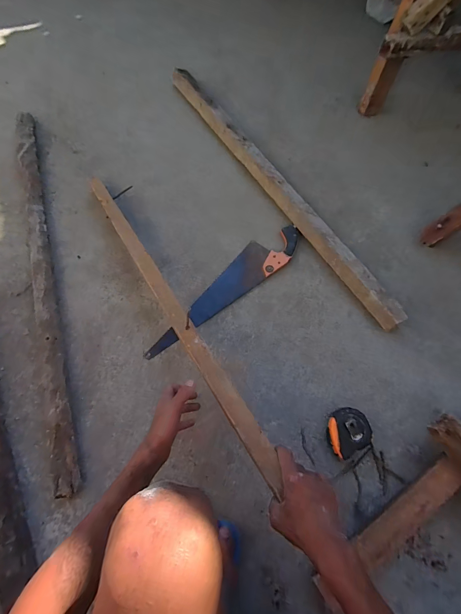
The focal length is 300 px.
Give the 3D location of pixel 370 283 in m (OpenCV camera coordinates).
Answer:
(0.327, -0.054, 0.693)

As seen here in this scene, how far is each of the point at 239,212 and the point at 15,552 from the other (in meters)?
0.85

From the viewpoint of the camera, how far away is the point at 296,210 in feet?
2.60

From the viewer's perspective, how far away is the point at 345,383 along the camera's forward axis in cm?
64.3

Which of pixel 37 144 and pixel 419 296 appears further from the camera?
pixel 37 144

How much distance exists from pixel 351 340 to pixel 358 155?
0.65 metres

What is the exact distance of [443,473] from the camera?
53.5 cm

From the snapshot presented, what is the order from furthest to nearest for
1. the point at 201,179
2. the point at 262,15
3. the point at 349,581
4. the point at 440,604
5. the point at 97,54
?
the point at 262,15 > the point at 97,54 > the point at 201,179 > the point at 440,604 > the point at 349,581

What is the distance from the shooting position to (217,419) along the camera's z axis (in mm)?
612

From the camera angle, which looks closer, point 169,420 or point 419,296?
point 169,420

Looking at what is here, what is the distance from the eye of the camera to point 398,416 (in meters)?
0.62

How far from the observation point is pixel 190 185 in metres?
0.89

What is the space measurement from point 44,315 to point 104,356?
0.17 metres

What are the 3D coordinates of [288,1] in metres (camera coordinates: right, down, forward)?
(0.275, -1.459, 1.411)

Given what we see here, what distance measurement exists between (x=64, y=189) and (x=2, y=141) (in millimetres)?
348

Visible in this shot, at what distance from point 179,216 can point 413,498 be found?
2.675ft

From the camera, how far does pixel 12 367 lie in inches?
25.95

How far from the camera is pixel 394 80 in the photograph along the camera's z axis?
0.96 metres

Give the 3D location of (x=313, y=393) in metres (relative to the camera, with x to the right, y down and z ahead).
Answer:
(0.178, 0.186, 0.638)

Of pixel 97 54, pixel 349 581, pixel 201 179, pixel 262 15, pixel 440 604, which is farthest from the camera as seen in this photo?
pixel 262 15

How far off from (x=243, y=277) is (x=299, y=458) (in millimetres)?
421

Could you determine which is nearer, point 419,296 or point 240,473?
point 240,473

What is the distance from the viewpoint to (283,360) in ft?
2.20
